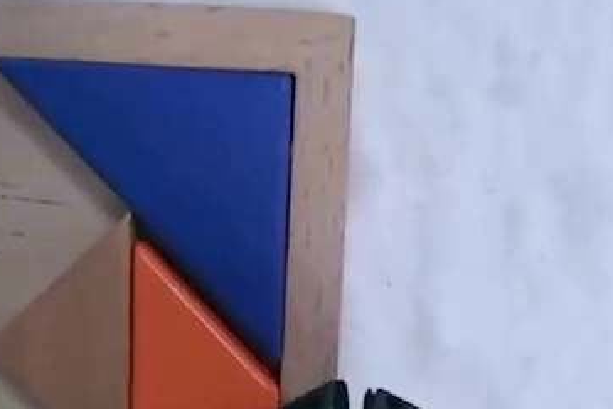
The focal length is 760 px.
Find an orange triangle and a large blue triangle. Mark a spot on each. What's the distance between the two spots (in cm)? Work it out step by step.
Orange triangle: at (201, 387), depth ≈ 13.0 cm
Large blue triangle: at (189, 143), depth ≈ 12.6 cm
Gap across the image ≈ 4.1 cm
Depth gap = 13.0 − 12.6 = 0.4 cm
Straight-line distance = √(gap across the image² + depth gap²) = √(4.1² + 0.4²) = 4.1 cm
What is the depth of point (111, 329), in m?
0.128
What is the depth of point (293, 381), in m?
0.132
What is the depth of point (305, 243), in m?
0.129
